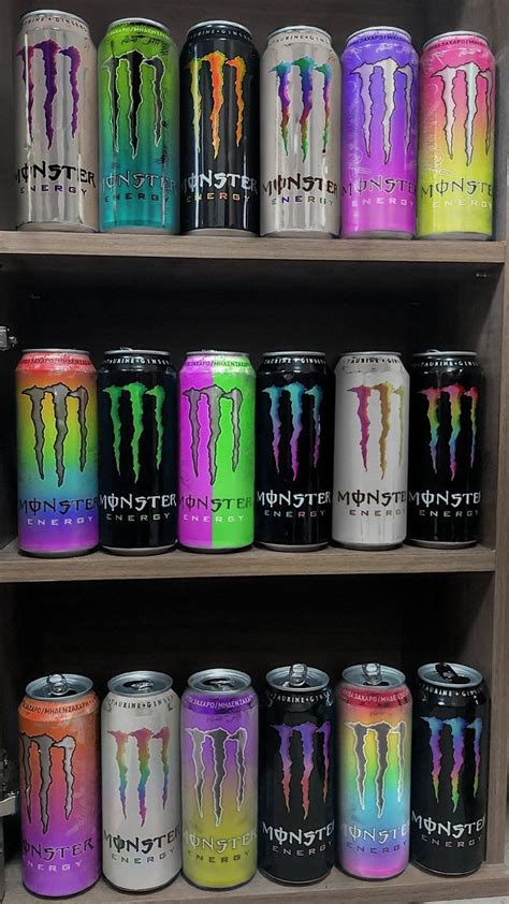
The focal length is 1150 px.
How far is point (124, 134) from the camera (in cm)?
86.2
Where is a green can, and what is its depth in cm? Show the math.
Position in the image: (139, 128)
Endpoints: (136, 18), (139, 231)
Size in pixels = sqrt((139 - 136)**2 + (231 - 18)**2) = 213 px
Real size ~ 16.0 cm
Depth = focal length * real size / size in pixels = 1150 * 16.0 / 213 = 86.4 cm
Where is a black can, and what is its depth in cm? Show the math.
Position in the image: (296, 776)
Endpoints: (296, 665), (296, 884)
Size in pixels = 884 - 665 = 219 px
Real size ~ 17.0 cm
Depth = focal length * real size / size in pixels = 1150 * 17.0 / 219 = 89.3 cm
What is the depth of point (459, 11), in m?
0.969
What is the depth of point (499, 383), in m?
0.896
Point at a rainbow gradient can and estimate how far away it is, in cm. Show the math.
Position in the image: (374, 772)
Endpoints: (374, 662), (374, 877)
Size in pixels = 877 - 662 = 215 px
Real size ~ 16.8 cm
Depth = focal length * real size / size in pixels = 1150 * 16.8 / 215 = 89.9 cm
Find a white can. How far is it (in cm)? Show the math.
Position in the image: (140, 781)
Endpoints: (140, 671), (140, 890)
Size in pixels = 890 - 671 = 219 px
Real size ~ 16.8 cm
Depth = focal length * real size / size in pixels = 1150 * 16.8 / 219 = 88.2 cm
